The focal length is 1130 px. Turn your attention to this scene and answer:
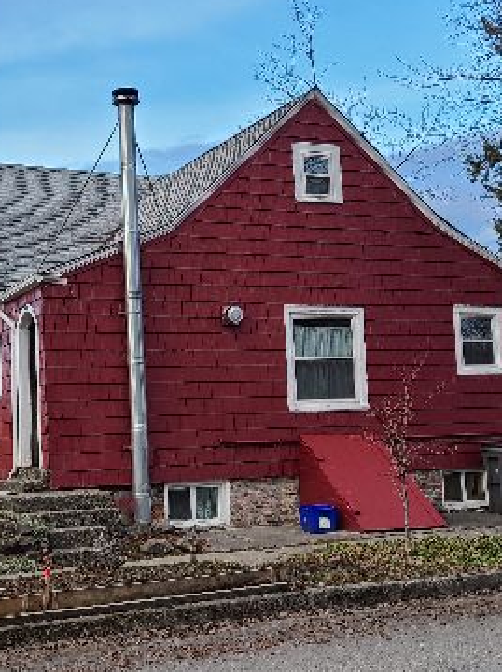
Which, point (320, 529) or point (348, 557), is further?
point (320, 529)

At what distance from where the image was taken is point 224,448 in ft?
52.0

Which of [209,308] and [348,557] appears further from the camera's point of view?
[209,308]

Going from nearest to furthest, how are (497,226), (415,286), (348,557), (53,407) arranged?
(348,557) → (53,407) → (415,286) → (497,226)

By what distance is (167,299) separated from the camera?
15690 mm

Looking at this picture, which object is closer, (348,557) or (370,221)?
(348,557)

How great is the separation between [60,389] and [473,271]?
7079 mm

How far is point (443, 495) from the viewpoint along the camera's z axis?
17609mm

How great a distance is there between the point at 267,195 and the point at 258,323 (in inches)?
75.1

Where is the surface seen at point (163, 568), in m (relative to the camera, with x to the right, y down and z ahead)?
(-0.89, 2.37, 11.38)

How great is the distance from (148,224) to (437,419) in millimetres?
5345

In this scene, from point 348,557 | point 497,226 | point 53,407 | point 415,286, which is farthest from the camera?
point 497,226

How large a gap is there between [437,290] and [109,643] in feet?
34.4

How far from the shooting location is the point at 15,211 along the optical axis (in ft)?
63.1

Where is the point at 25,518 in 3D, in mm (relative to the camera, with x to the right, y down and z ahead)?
(-2663, 2148, 13077)

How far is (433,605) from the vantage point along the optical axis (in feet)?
32.8

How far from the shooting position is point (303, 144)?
16983 millimetres

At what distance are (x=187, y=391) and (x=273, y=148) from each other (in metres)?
3.88

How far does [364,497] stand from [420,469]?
2.05 meters

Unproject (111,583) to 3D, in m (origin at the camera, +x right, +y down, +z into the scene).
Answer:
(-1.32, 2.33, 10.46)

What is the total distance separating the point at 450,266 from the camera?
18.0 m

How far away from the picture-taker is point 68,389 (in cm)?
1492

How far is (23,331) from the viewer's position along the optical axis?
52.4 ft
